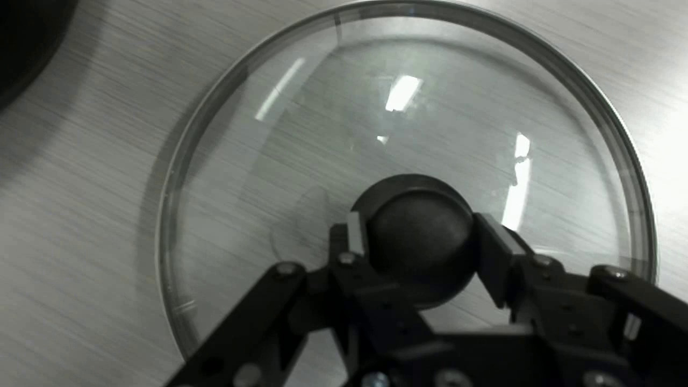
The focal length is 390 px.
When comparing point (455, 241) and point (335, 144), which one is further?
point (335, 144)

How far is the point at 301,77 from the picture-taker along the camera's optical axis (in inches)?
8.63

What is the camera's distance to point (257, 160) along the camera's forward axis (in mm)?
221

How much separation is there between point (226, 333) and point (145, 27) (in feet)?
0.708

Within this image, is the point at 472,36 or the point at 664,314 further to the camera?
the point at 472,36

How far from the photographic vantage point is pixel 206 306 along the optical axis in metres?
0.219

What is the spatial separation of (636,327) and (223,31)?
0.237 meters

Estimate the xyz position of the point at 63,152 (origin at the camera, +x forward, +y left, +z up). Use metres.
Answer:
(0.234, 0.167, 0.025)

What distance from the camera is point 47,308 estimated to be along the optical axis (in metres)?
0.227

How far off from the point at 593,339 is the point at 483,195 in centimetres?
12.6

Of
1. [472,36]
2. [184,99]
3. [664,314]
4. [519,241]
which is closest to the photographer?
[664,314]

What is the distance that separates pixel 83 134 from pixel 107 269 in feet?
0.267

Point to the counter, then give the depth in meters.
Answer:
[70,226], 0.230 meters

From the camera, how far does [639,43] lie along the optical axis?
8.56 inches

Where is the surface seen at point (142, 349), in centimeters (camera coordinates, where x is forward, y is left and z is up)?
(22.2, 11.4, -8.7)

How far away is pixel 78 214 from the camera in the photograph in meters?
0.230

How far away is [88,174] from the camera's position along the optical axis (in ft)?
0.760

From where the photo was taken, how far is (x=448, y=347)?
3.20 inches
